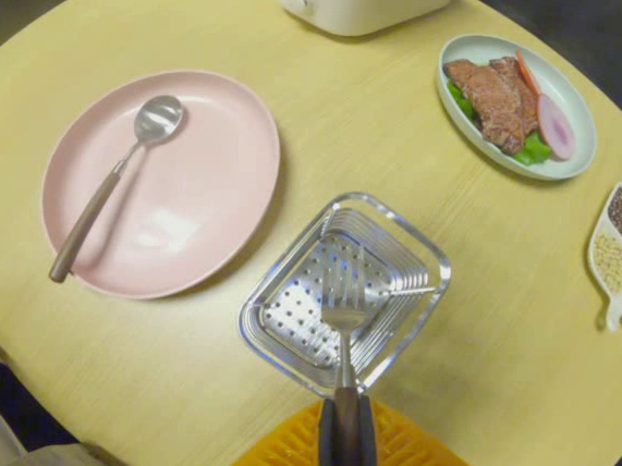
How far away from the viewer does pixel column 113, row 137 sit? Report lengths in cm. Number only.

28.7

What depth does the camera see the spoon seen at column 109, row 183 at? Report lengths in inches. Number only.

10.0

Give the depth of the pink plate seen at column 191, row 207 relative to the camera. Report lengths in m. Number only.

0.277

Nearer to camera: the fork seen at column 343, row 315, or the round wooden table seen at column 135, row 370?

fork

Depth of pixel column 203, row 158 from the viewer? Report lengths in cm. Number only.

28.6

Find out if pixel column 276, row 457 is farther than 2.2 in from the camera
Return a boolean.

true

